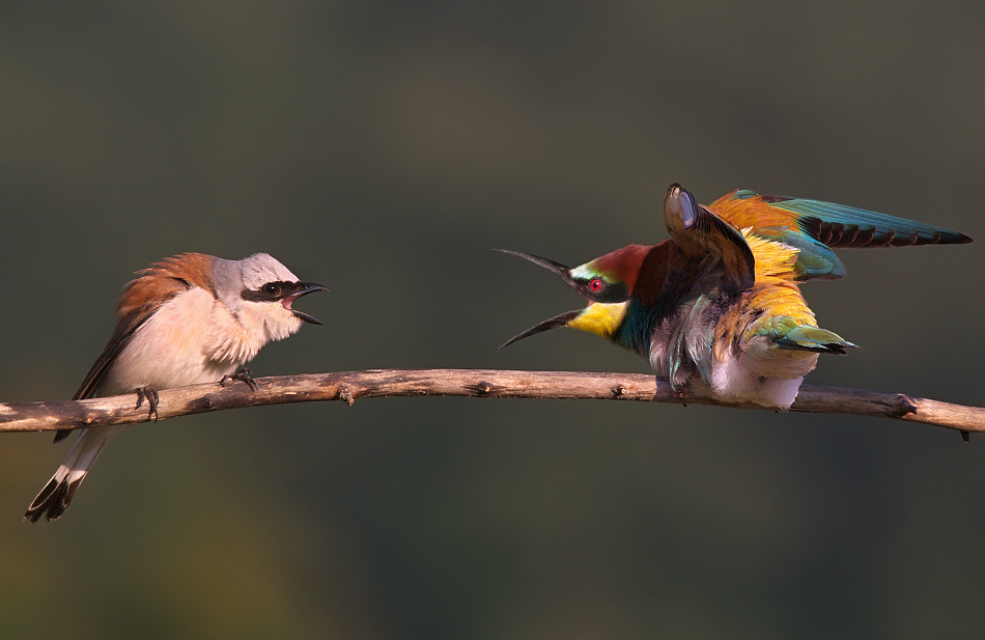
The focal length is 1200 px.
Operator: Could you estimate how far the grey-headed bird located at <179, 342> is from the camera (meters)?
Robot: Approximately 0.527 m.
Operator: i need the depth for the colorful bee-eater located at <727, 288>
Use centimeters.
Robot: Roughly 49.9 cm from the viewpoint.
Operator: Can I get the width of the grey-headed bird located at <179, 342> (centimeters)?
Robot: 7.2 cm, roughly.
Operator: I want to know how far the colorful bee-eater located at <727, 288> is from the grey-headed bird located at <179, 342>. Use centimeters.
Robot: That's roughly 23.7 cm.
